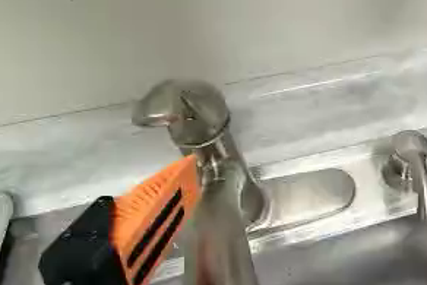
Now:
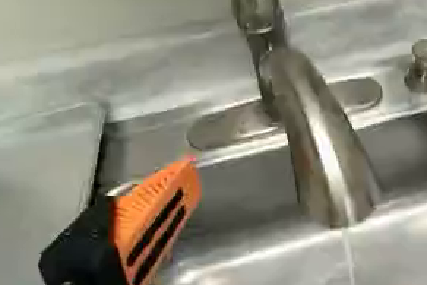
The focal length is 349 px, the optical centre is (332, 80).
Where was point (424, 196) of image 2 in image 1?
out of view
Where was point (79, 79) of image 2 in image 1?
out of view
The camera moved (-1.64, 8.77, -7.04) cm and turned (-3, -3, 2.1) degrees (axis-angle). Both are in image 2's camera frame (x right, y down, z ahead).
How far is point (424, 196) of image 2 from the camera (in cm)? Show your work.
In image 1: out of view, so can't triangulate
Depth by eye: about 56.1 cm
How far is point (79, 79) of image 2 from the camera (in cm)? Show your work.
In image 1: out of view, so can't triangulate
Depth by eye: about 44.8 cm
